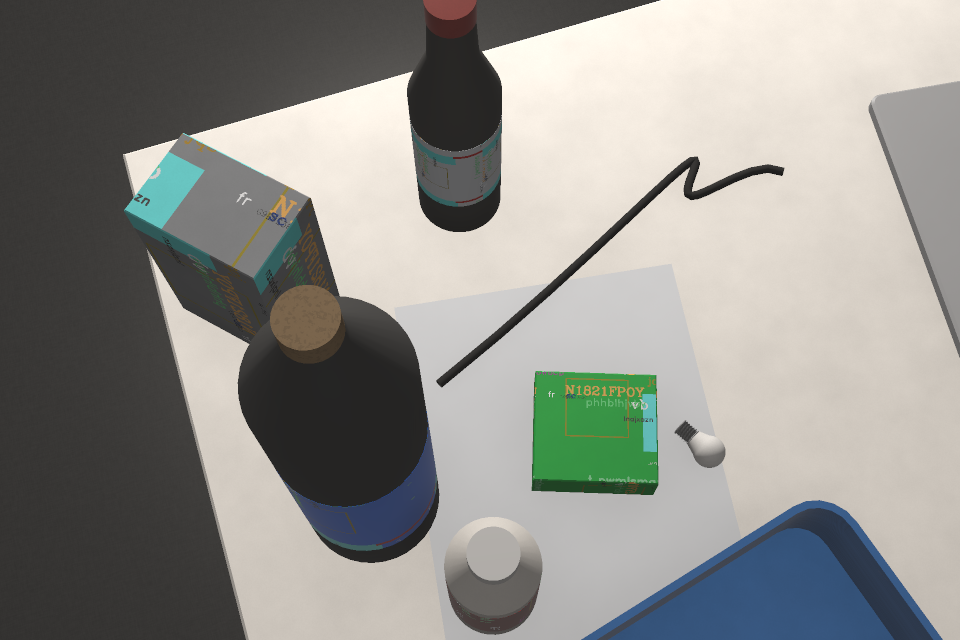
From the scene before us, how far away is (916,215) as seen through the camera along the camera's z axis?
33.57 inches

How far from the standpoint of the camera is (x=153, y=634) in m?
1.658

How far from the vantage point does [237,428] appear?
80.9cm

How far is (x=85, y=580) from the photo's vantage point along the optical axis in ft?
5.536

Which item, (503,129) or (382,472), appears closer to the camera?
(382,472)

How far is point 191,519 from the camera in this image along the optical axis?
1.719 m

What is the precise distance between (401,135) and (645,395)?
0.276 metres

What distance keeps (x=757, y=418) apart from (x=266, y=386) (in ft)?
1.290

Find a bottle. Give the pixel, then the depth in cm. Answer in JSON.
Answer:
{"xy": [456, 120], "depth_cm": 72.9}

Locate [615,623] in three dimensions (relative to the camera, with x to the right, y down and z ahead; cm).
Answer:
(8.0, 17.8, 69.9)

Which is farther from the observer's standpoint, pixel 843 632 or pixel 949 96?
pixel 949 96

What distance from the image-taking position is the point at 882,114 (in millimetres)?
885

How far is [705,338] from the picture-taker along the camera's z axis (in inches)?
32.71

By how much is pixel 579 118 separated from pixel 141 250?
116.0 cm

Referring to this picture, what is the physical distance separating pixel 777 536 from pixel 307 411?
37.5 centimetres

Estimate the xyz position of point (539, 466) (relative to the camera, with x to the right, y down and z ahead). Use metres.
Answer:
(0.038, 0.094, 0.766)

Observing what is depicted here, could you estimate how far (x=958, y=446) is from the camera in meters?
0.800

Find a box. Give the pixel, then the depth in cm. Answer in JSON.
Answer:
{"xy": [595, 433], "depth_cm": 77.4}

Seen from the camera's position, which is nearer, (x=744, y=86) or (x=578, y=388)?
(x=578, y=388)
